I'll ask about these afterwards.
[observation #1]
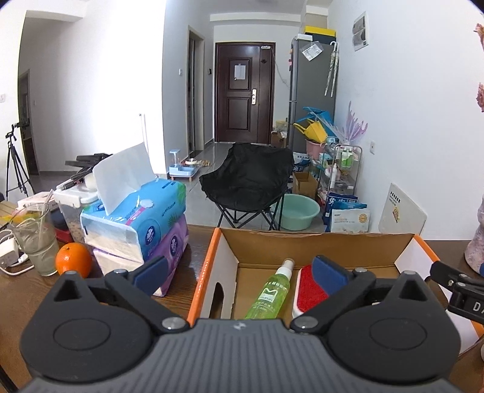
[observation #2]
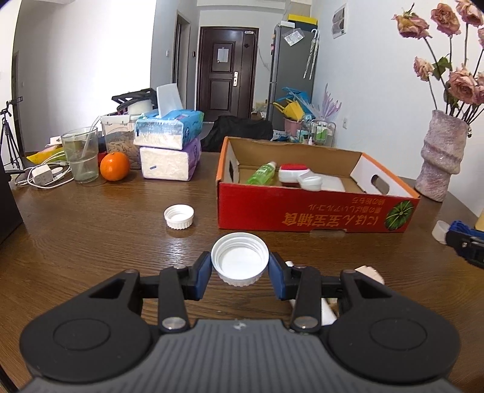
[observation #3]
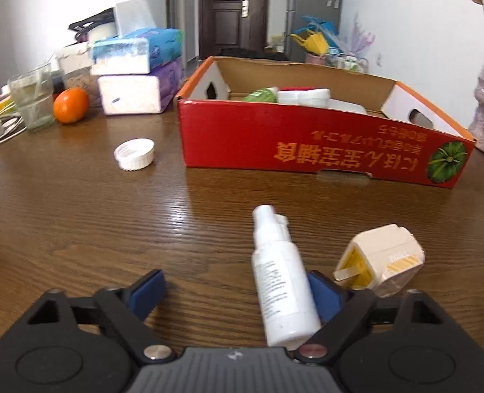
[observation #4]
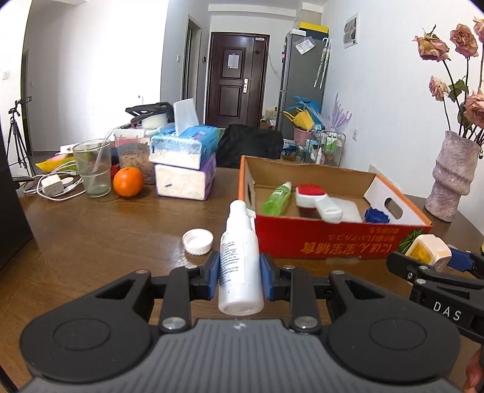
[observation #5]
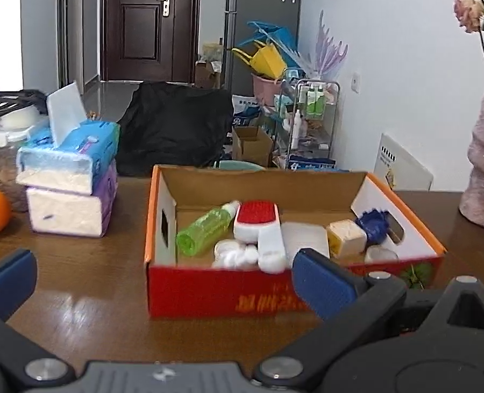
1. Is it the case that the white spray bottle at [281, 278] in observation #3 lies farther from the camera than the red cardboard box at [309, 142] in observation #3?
no
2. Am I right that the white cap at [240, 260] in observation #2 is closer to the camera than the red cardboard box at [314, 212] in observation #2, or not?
yes
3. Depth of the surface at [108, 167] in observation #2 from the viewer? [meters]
around 0.38 metres
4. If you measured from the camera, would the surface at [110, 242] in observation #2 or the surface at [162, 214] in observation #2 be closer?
the surface at [110, 242] in observation #2
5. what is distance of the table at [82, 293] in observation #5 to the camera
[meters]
around 0.40 metres
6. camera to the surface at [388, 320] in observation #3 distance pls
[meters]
around 0.08 metres
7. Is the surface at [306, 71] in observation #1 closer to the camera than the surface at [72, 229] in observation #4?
no
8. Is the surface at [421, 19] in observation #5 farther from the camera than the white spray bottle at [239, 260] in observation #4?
yes
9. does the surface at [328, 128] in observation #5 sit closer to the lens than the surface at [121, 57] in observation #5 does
yes
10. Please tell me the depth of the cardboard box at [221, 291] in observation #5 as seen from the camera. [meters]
around 0.38 metres
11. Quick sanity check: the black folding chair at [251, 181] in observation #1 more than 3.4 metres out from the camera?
no
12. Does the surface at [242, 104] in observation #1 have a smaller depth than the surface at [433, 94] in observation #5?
no
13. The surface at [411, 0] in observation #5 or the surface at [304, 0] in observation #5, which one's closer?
the surface at [411, 0] in observation #5
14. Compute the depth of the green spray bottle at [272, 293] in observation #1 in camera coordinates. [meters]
around 0.25 metres
